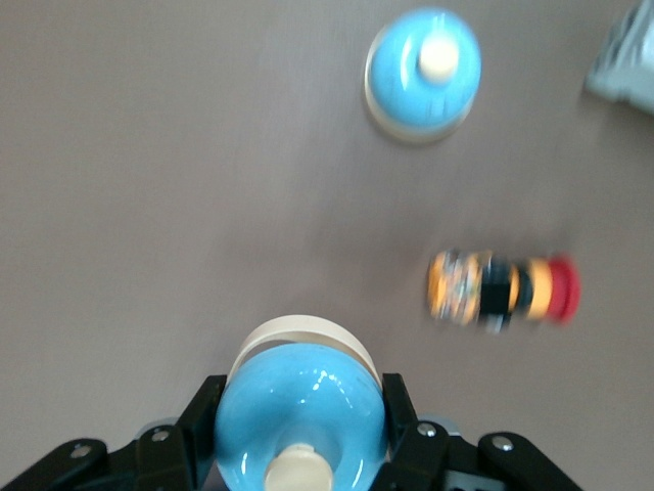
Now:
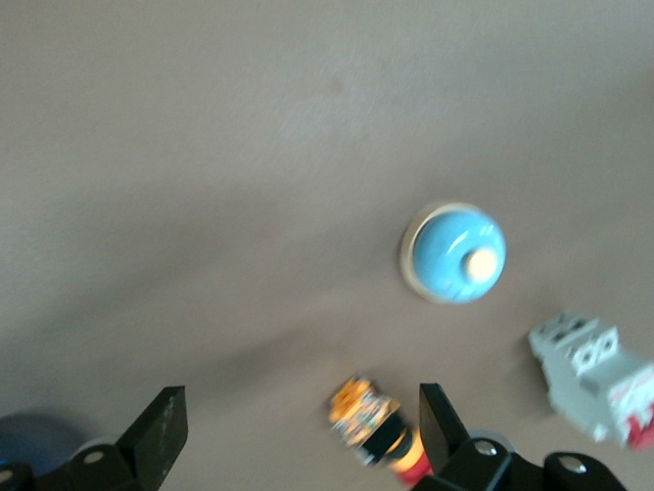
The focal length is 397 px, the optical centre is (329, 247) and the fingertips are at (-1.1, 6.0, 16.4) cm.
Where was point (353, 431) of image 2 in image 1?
[459, 308]
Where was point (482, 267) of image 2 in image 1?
[442, 57]
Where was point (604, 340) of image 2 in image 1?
out of view
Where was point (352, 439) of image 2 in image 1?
[464, 316]
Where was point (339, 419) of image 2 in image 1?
[437, 307]
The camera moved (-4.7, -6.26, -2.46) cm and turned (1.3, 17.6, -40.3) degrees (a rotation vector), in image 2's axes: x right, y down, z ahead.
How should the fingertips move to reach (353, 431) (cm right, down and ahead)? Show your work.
Same point in image 1: (459, 308)
Lens distortion: small
With the camera's turn undone = (459, 308) rotated by (-1.3, -17.6, 40.3) degrees = (272, 342)
Shift in y = 342 - 431 = -89 px
Pixels from centre = 342 - 247 = 95 px
Depth = (focal length * move down - pixels from centre * move ahead) / shift = (397 * (-6.26) - 95 * (-2.46)) / (-89) = (-2485.22 - (-233.7)) / (-89) = -2251.52 / (-89) = 25.3 cm
Right of the camera = (x - centre x) * depth / focal length = (353 - 329) * 25.3 / 397 = 1.5 cm
Down from the camera = (y - centre y) * depth / focal length = (431 - 247) * 25.3 / 397 = 11.7 cm
From the fingertips = (right, down, depth) - fingertips = (1.5, 11.7, 25.3) - (-1.1, 6.0, 16.4) = (2.6, 5.7, 8.9) cm
Between the fingers? no
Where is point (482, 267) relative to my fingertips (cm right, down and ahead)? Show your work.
Same point in image 1: (442, 57)
Lens distortion: small
With the camera's turn undone = (442, 57) rotated by (-1.3, -17.6, 40.3) degrees = (410, 150)
Shift in y = 150 - 267 = -117 px
Pixels from centre = 150 - 247 = -97 px
Depth = (focal length * move down - pixels from centre * move ahead) / shift = (397 * (-6.26) - (-97) * (-2.46)) / (-117) = (-2485.22 - 238.62) / (-117) = -2723.84 / (-117) = 23.3 cm
Right of the camera = (x - centre x) * depth / focal length = (482 - 329) * 23.3 / 397 = 9.0 cm
Down from the camera = (y - centre y) * depth / focal length = (267 - 247) * 23.3 / 397 = 1.2 cm
From the fingertips = (right, down, depth) - fingertips = (9.0, 1.2, 23.3) - (-1.1, 6.0, 16.4) = (10.1, -4.8, 6.9) cm
Between the fingers? no
